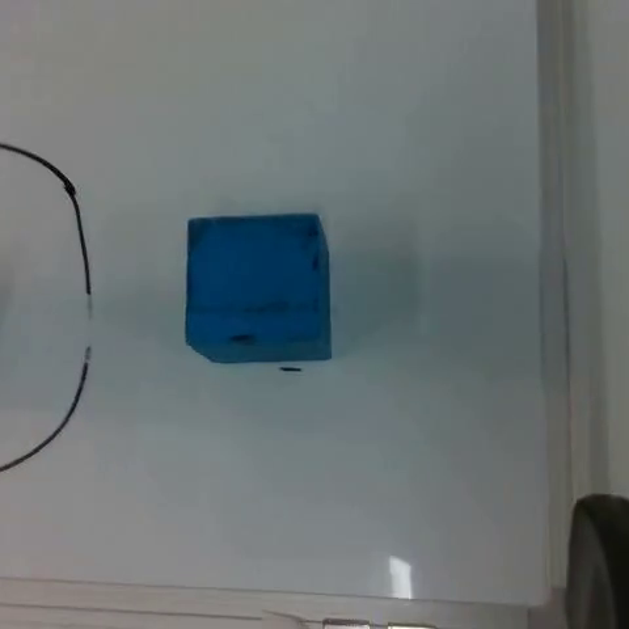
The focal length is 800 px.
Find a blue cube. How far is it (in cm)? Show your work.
Position in the image: (260, 278)
Opposite edges: (188, 290), (328, 286)
Size in the image = √((328 - 188)² + (290 - 286)²) = 140 px
Actual size ≈ 5.1 cm
Distance = focal length · actual size / size in the image = 800 · 5.1 / 140 = 29.1 cm
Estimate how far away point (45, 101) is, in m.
0.376
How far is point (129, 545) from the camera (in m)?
0.320
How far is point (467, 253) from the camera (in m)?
0.334
